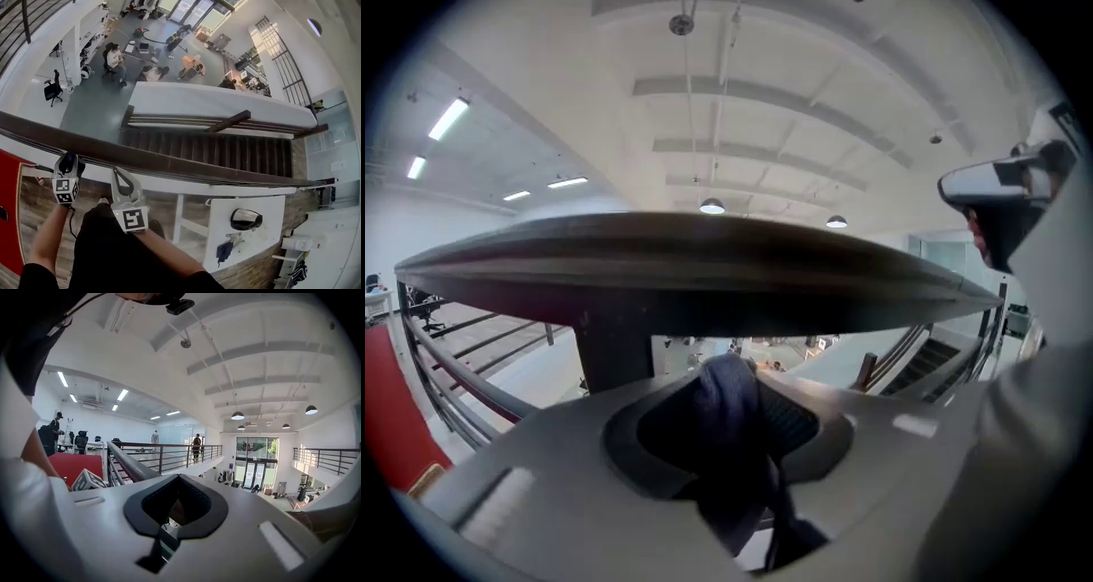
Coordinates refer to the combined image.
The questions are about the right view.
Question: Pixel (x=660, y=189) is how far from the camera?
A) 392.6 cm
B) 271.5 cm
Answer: A)

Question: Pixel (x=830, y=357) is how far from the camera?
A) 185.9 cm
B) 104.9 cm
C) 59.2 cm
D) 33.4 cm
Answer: A)

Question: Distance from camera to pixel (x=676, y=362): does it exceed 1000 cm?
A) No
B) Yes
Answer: A)

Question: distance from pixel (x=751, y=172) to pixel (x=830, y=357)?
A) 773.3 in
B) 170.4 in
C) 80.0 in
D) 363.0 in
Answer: B)

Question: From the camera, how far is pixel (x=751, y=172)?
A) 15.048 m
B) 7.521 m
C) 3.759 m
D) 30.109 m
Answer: C)

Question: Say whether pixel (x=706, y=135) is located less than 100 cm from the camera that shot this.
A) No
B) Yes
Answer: A)

